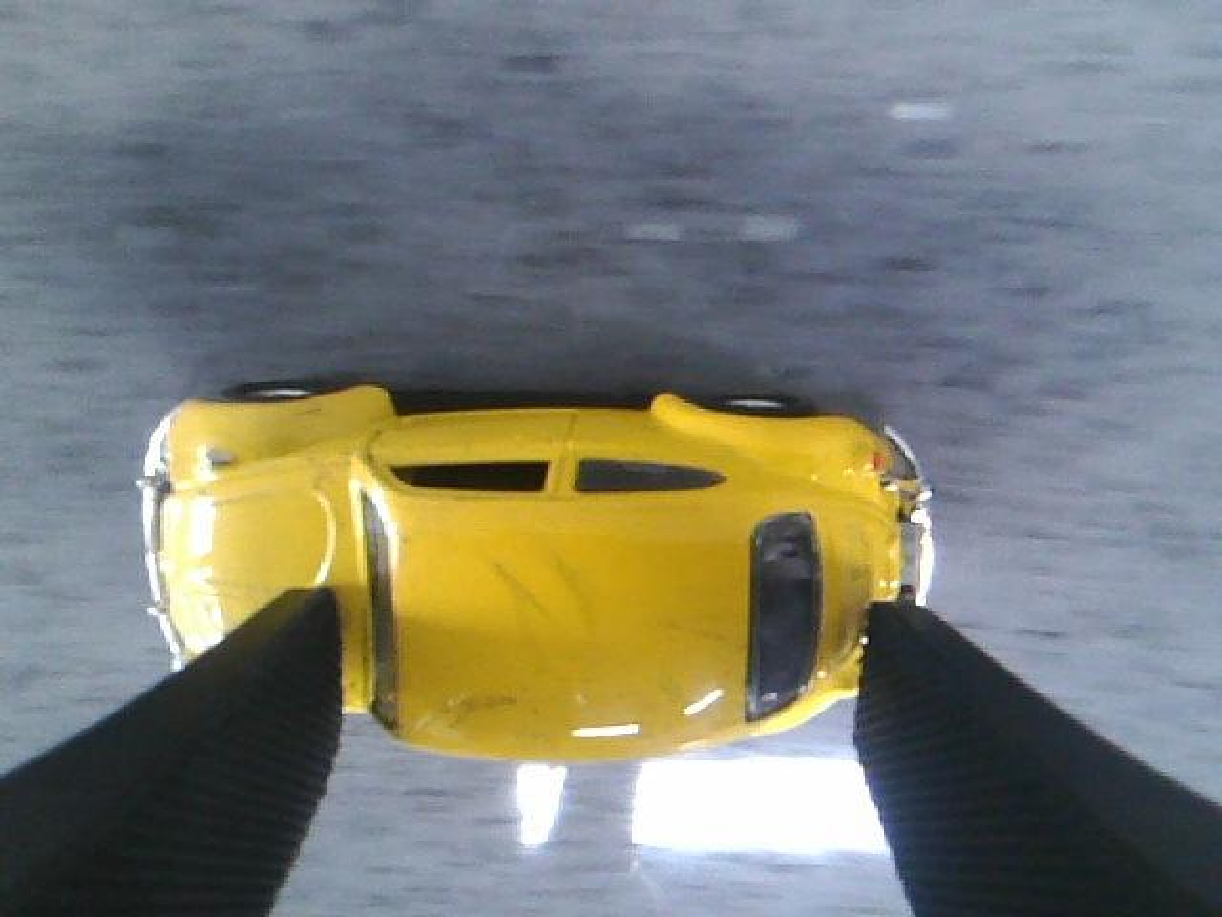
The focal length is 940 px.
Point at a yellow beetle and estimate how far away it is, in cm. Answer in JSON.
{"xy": [569, 583], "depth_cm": 11.2}
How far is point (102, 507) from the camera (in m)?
0.149
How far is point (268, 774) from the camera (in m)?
0.095
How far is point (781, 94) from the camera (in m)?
0.134
